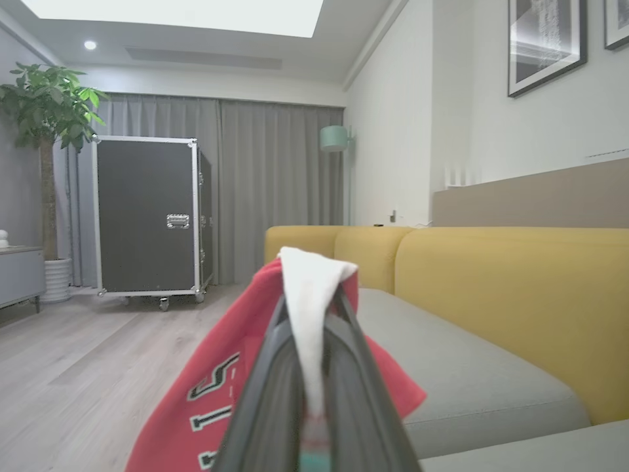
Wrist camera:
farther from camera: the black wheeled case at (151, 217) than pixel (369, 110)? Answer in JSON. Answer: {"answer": false}
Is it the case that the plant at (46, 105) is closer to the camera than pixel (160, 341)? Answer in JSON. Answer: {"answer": false}
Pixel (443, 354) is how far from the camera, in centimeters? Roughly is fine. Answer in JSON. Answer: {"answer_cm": 76}
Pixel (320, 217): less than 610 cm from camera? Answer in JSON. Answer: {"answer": true}
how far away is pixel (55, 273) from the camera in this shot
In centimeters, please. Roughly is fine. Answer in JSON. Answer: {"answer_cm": 246}
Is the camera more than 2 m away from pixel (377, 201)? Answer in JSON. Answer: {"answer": true}
